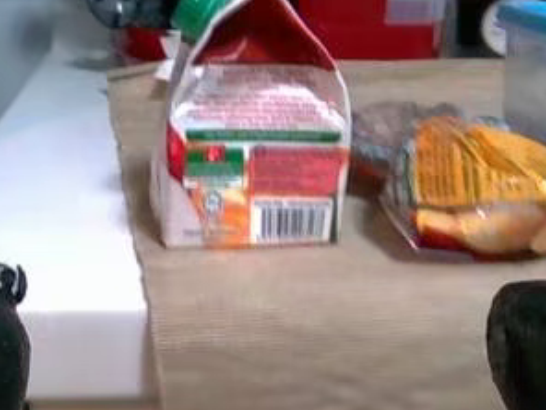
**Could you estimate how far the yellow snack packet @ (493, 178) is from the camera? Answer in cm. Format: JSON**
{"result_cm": 28.7}

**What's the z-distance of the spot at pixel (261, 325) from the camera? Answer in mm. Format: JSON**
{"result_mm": 244}

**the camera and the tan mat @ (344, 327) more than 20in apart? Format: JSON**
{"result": false}

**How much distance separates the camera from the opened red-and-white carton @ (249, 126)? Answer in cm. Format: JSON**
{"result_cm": 26.7}

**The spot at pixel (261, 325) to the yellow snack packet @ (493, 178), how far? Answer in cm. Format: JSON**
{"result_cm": 10.7}

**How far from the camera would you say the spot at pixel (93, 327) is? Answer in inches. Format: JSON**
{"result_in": 9.5}

